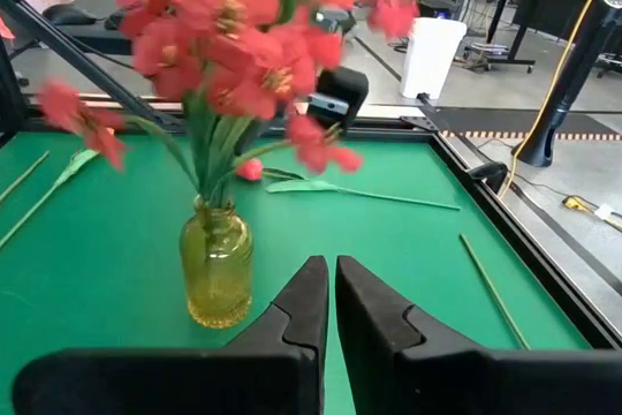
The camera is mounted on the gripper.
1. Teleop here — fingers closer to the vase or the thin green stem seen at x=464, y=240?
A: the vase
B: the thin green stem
A: the vase
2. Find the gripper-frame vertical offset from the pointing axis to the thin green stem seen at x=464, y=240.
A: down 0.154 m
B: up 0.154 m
A: down 0.154 m
